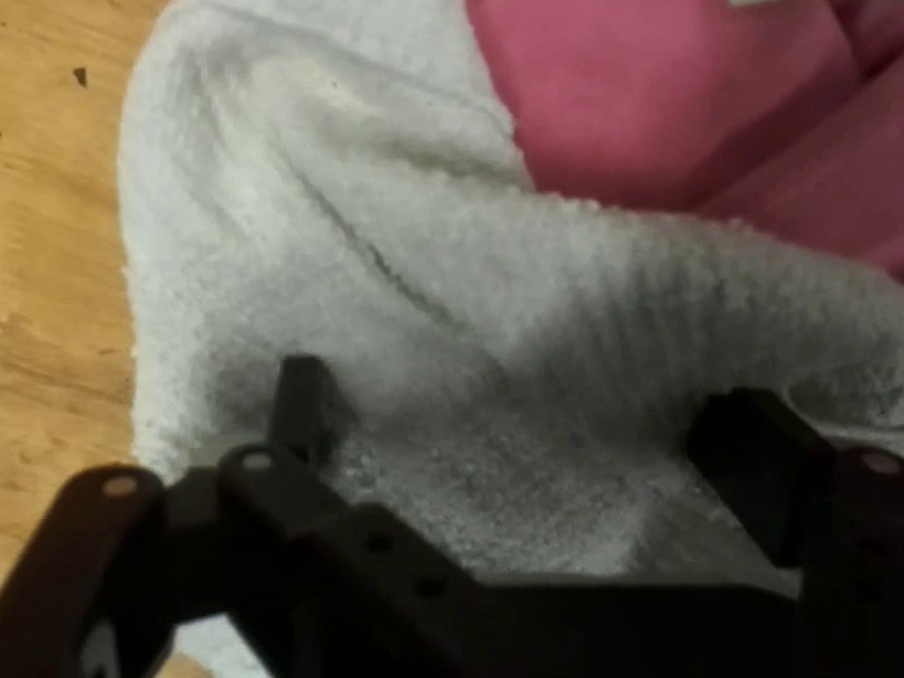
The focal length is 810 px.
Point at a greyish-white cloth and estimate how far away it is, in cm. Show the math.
Location: (312, 136)
Endpoints: (125, 98), (735, 522)
Size in the image = √((735 - 125)² + (522 - 98)²) = 743 px
Actual size ≈ 14.0 cm
Depth = focal length · actual size / size in the image = 810 · 14.0 / 743 = 15.3 cm
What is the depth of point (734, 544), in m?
0.150
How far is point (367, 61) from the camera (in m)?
0.152
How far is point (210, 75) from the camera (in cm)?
14.9
